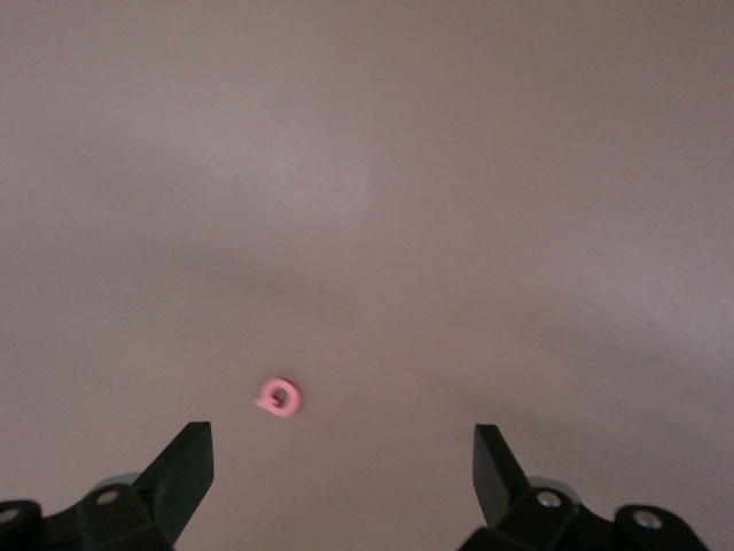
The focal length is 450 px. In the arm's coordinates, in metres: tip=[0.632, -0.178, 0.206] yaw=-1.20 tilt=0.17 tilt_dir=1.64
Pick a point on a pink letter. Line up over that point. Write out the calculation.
Pink letter: at (278, 398)
Where the gripper would land: (399, 343)
Error right in the picture ~ -0.109 m
Error up in the picture ~ -0.050 m
Picture right, in the arm's axes = (cos(yaw), sin(yaw)) = (cos(-1.20), sin(-1.20)) = (0.362, -0.932)
Picture up, in the arm's axes = (-sin(yaw), cos(yaw)) = (0.932, 0.362)
Move = error right * picture right + error up * picture up = -0.109 * (0.362, -0.932) + (-0.050) * (0.932, 0.362) = (-0.086, 0.083) m
Goal = tip + move = (0.632, -0.178) + (-0.086, 0.083) = (0.546, -0.095) m
Length of the move = sqrt((-0.086)**2 + 0.083**2) = 0.120 m
Lined up before moving (within 0.02 m)? 0.120 >= 0.02, so no
